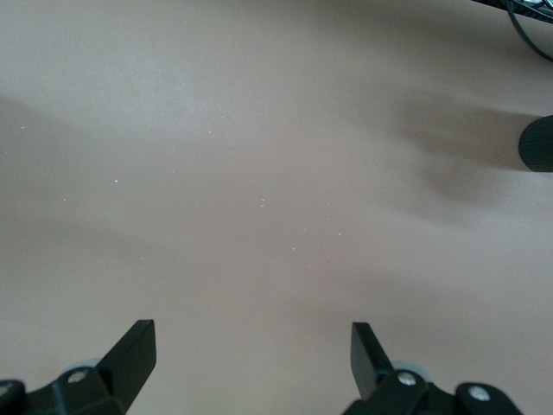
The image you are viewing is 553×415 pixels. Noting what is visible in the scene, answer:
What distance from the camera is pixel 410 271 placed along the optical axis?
60.5 centimetres

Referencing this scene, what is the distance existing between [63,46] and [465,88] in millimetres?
697

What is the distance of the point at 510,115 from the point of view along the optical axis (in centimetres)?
57.0

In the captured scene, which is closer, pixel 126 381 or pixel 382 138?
pixel 126 381

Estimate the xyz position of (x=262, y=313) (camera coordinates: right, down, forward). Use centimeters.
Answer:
(-3.1, 19.4, 62.1)

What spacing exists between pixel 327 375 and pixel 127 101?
620 mm

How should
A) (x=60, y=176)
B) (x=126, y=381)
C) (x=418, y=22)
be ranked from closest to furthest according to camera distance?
(x=126, y=381) < (x=418, y=22) < (x=60, y=176)

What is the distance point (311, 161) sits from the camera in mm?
587

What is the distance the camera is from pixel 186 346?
63.2 centimetres

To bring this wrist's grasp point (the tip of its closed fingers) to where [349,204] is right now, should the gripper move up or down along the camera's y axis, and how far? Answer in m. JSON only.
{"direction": "up", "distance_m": 0.068}

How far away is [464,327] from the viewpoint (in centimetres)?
61.5

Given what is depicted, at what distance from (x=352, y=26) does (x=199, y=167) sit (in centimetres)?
35.5

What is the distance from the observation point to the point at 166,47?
571 mm

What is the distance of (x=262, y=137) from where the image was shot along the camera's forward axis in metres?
0.585

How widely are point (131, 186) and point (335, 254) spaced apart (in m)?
0.387

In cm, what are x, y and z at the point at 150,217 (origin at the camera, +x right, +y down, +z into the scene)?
(-23.2, 1.6, 60.5)

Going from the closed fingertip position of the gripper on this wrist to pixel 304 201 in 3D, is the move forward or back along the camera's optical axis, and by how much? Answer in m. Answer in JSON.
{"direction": "forward", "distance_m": 0.431}

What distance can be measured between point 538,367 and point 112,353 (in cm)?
77.9

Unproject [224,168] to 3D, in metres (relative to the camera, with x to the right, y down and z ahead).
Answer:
(-0.096, -0.072, 0.592)

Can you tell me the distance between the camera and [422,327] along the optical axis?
0.617 meters

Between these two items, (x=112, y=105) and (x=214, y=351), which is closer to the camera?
(x=112, y=105)

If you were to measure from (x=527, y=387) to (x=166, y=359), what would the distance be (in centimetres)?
68.5

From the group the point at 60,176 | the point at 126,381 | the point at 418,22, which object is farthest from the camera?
the point at 60,176

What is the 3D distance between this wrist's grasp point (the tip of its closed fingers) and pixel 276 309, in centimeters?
47.3

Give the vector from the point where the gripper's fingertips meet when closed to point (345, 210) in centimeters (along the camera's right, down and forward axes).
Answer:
(12.9, -5.7, 43.2)

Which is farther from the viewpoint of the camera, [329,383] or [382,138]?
[329,383]

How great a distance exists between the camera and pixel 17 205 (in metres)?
0.608
